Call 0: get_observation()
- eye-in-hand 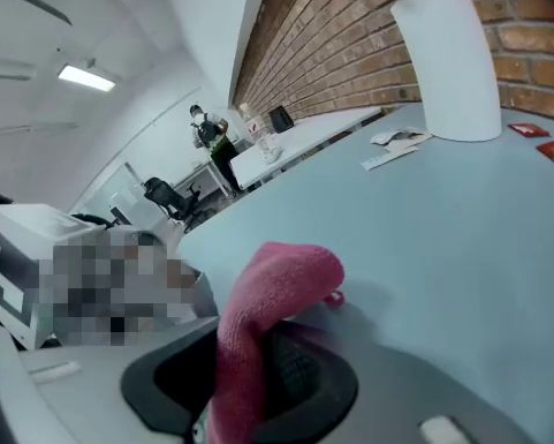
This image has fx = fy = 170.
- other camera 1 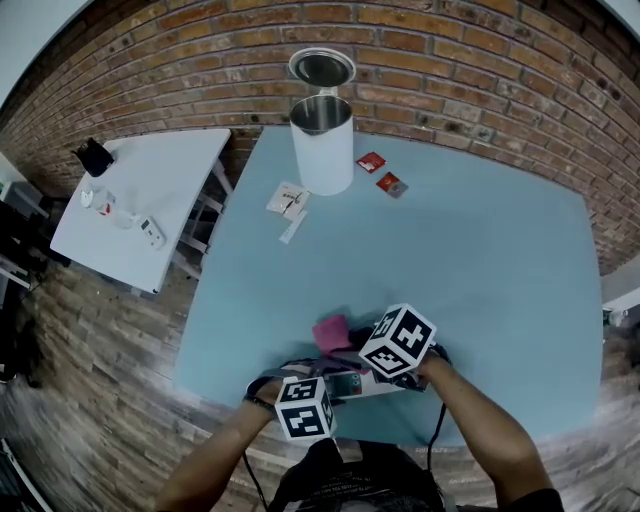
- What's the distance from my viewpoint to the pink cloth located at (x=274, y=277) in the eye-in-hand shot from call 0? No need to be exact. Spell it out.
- Seven centimetres
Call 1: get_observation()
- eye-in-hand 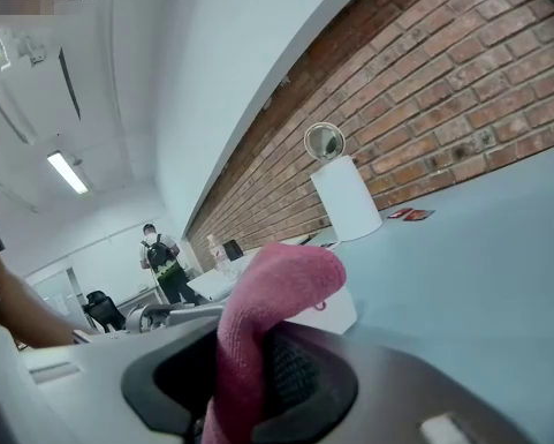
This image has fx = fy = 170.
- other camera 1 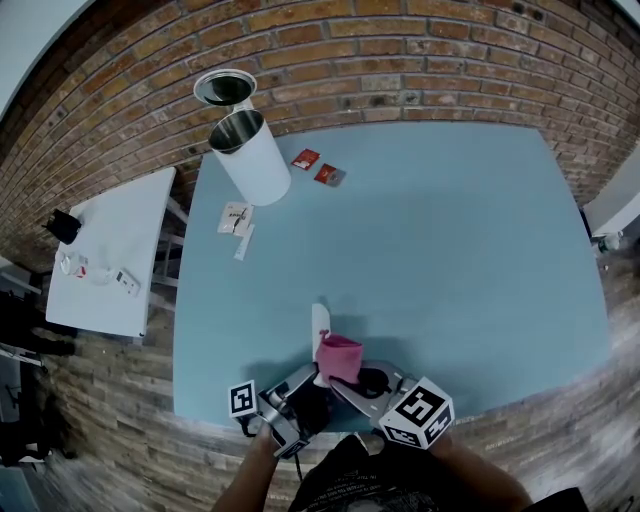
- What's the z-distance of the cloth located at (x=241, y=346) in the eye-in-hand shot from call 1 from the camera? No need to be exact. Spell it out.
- Six centimetres
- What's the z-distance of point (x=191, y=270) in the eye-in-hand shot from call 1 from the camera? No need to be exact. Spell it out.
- Three hundred thirty-one centimetres
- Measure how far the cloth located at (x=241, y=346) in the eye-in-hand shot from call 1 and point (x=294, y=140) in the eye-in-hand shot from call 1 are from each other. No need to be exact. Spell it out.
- Eighty-six centimetres
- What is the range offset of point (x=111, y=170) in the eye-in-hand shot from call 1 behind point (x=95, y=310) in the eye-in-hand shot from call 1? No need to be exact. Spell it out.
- One hundred thirteen centimetres
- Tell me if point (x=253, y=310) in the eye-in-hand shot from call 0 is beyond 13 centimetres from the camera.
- Nope
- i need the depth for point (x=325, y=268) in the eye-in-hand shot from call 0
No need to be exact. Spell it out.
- Eight centimetres
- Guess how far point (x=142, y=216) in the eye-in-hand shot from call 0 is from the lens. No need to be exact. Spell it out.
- Three hundred twenty-eight centimetres
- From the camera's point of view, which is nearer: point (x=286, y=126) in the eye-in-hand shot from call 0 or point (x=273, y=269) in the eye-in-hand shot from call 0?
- Point (x=273, y=269) in the eye-in-hand shot from call 0
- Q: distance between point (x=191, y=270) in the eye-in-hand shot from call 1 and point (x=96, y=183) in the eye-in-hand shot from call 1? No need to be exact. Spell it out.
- Two hundred seventy-eight centimetres
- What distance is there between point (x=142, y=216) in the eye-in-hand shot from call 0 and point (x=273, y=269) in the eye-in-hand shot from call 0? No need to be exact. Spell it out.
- Four hundred forty-six centimetres
